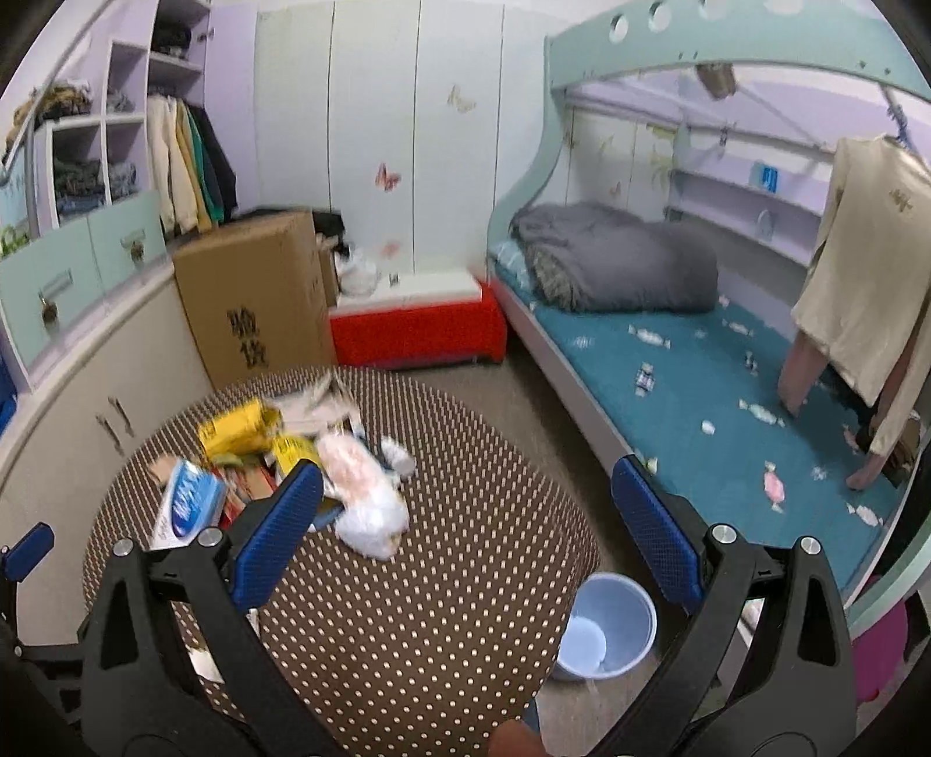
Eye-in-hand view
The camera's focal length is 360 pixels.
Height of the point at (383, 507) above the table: 3cm
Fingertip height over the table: 20cm
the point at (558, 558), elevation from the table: 0cm
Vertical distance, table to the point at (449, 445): 0cm
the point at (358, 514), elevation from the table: 3cm
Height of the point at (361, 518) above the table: 3cm
